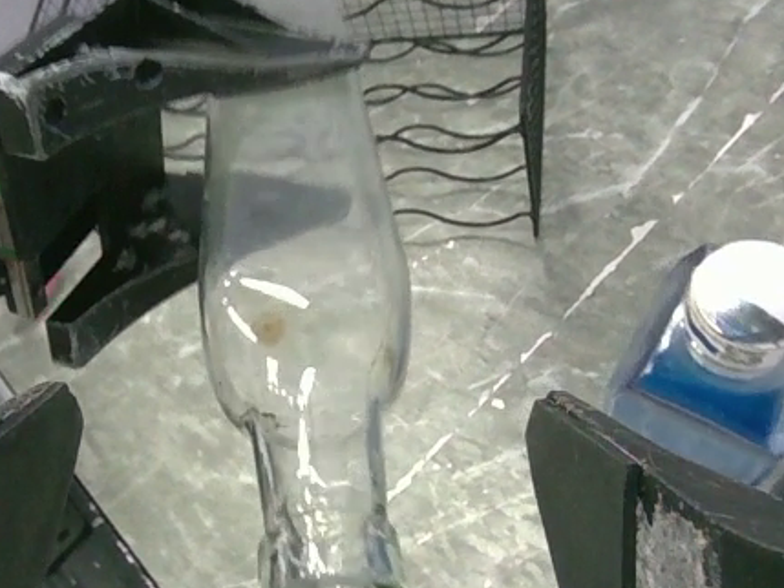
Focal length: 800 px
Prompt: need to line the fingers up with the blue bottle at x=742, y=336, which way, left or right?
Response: Pretty sure it's right.

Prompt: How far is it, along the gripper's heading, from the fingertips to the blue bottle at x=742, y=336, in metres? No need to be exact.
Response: The blue bottle at x=742, y=336 is 0.05 metres ahead.

